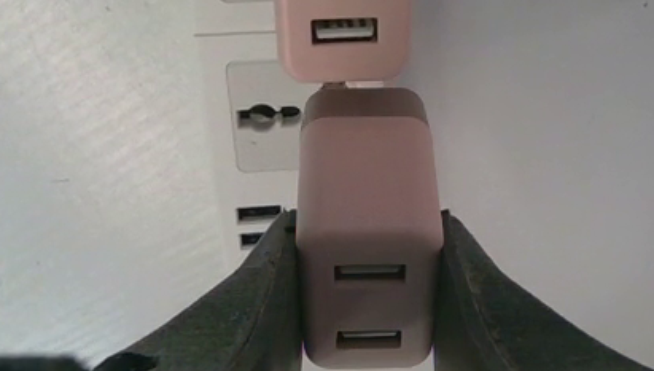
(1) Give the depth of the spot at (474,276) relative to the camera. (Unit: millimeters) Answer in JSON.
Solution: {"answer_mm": 105}
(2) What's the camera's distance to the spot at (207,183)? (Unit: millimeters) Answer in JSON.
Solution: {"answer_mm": 233}
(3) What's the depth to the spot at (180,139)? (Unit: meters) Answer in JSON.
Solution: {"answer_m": 0.222}
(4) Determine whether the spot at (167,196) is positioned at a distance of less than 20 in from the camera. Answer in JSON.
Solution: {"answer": true}
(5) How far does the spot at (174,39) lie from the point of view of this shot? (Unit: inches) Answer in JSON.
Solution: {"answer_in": 8.0}
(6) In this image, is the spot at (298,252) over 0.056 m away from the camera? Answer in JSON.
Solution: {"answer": true}
